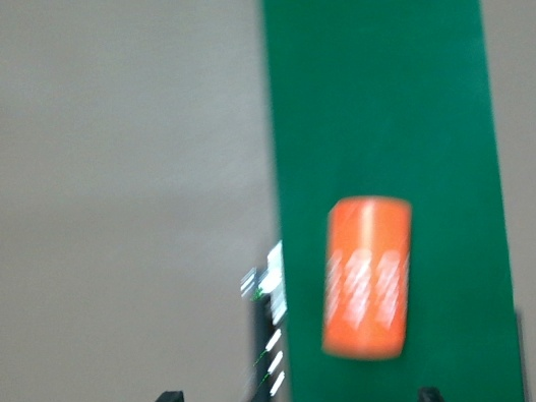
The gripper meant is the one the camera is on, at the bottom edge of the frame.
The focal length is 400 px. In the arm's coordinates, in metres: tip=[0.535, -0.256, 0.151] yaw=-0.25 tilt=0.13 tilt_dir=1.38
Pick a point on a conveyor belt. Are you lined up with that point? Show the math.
Conveyor belt: at (407, 121)
Where the gripper would land: (314, 350)
Error right in the image ≈ 0.065 m
Error up in the image ≈ 0.151 m
Image right, in the arm's axes = (cos(yaw), sin(yaw)) = (cos(-0.25), sin(-0.25)) = (0.969, -0.247)
Image up, in the arm's axes = (-sin(yaw), cos(yaw)) = (0.247, 0.969)
Move = error right * image right + error up * image up = 0.065 * (0.969, -0.247) + 0.151 * (0.247, 0.969) = (0.100, 0.130) m
Goal = tip + move = (0.535, -0.256) + (0.100, 0.130) = (0.635, -0.126) m
Length of the move = sqrt(0.100^2 + 0.130^2) = 0.164 m
Lined up (within 0.02 m)? 0.164 >= 0.02, so no
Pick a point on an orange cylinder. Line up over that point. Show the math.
Orange cylinder: at (368, 276)
Where the gripper would land: (314, 350)
Error right in the image ≈ 0.034 m
Error up in the image ≈ 0.049 m
Image right, in the arm's axes = (cos(yaw), sin(yaw)) = (cos(-0.25), sin(-0.25)) = (0.969, -0.247)
Image up, in the arm's axes = (-sin(yaw), cos(yaw)) = (0.247, 0.969)
Move = error right * image right + error up * image up = 0.034 * (0.969, -0.247) + 0.049 * (0.247, 0.969) = (0.045, 0.039) m
Goal = tip + move = (0.535, -0.256) + (0.045, 0.039) = (0.580, -0.217) m
Length of the move = sqrt(0.045^2 + 0.039^2) = 0.060 m
Lined up to begin with (within 0.02 m)? 0.060 >= 0.02, so no
